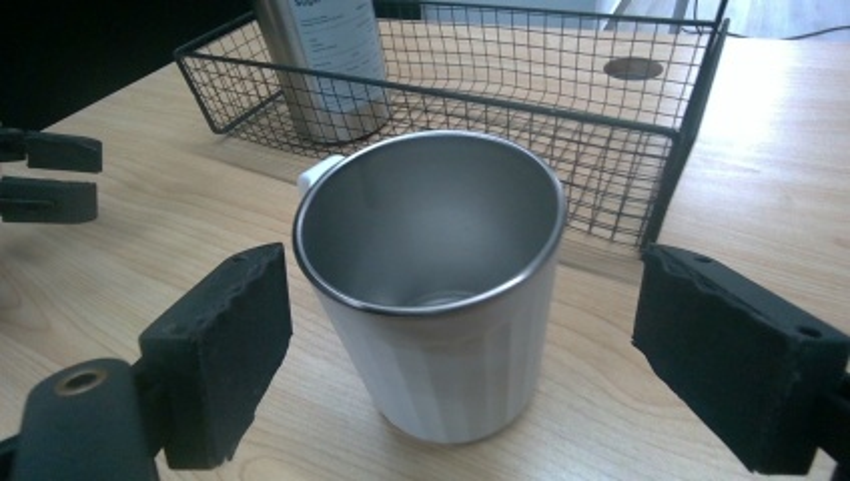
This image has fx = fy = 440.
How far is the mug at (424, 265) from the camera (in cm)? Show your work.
Physical size ≈ 12.1 cm
Opposite edges: (406, 432), (439, 131)
Apparent size = √((439 - 406)² + (432 - 131)²) = 303 px
Depth = focal length · physical size / apparent size = 440 · 12.1 / 303 = 17.6 cm
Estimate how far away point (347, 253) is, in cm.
17.6
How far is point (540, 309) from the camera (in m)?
0.141
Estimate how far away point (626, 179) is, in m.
0.287
